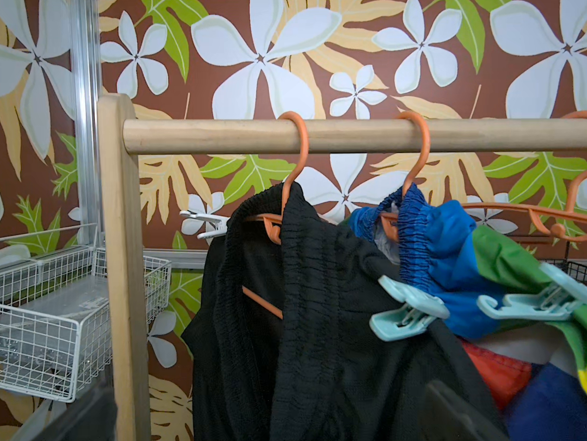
how much further does the gripper need to advance to be level with the teal clothespin at (400,323)
[a] 1.2 cm
[b] 7.6 cm
[c] 4.1 cm
[d] 2.2 cm
Answer: b
To get my fingers lined up with the teal clothespin at (400,323), which way and how far do I move sideways?
[a] 7.8 cm to the left
[b] 7.8 cm to the right
Answer: b
